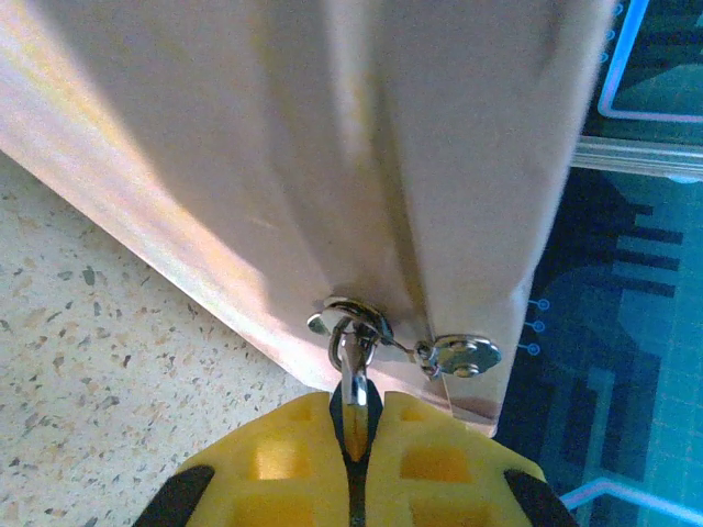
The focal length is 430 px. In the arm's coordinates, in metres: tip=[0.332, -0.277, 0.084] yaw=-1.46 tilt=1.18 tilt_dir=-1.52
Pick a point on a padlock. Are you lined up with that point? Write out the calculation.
Padlock: at (354, 410)
Going straight down, the gripper lands at: (120, 336)
Error right in the picture ≈ -0.009 m (measured in the arm's xy plane; from this camera angle, the point appears right of the landing spot)
Error up in the picture ≈ 0.014 m (measured in the arm's xy plane; from this camera angle, the point appears below the landing spot)
Picture right, in the arm's axes = (cos(yaw), sin(yaw)) = (cos(-1.46), sin(-1.46)) = (0.111, -0.994)
Picture up, in the arm's axes = (-sin(yaw), cos(yaw)) = (0.994, 0.111)
Move = error right * picture right + error up * picture up = -0.009 * (0.111, -0.994) + 0.014 * (0.994, 0.111) = (0.013, 0.010) m
New position = tip + move = (0.332, -0.277) + (0.013, 0.010) = (0.345, -0.267) m
Distance to move = sqrt(0.013^2 + 0.010^2) = 0.016 m
Lined up (within 0.02 m)? 0.016 < 0.02, so yes
